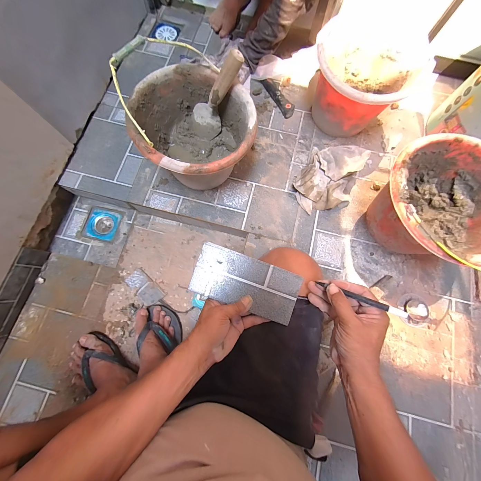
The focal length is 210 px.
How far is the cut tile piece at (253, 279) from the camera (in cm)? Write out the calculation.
Edges: (195, 266), (296, 299)
Real span ~ 20.1 cm
Span in the image = sqrt((296 - 195)**2 + (299 - 266)**2) = 106 px
Depth = focal length * real span / span in the image = 210 * 20.1 / 106 = 39.8 cm
